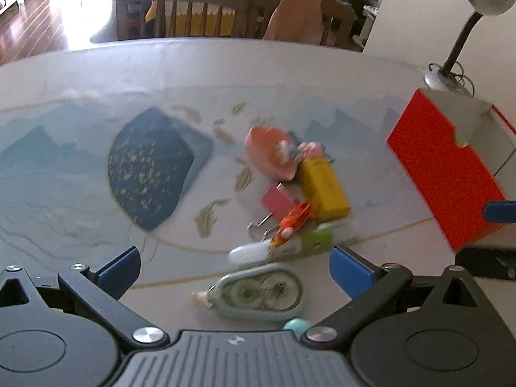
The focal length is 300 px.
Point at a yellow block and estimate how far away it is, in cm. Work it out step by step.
Location: (324, 187)
Endpoints: (304, 196), (339, 182)
Size in the image = √((339 - 304)² + (196 - 182)²) = 38 px
True size ≈ 4.1 cm
Depth = focal length · true size / size in the image = 300 · 4.1 / 38 = 32.4 cm
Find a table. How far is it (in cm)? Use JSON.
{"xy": [42, 80], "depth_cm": 40.7}
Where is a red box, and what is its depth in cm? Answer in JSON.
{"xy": [444, 175], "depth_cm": 31.7}
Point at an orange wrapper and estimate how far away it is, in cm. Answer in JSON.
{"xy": [292, 220], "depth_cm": 25.6}
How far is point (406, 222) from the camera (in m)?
0.33
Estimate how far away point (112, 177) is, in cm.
30.5
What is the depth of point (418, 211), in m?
0.34
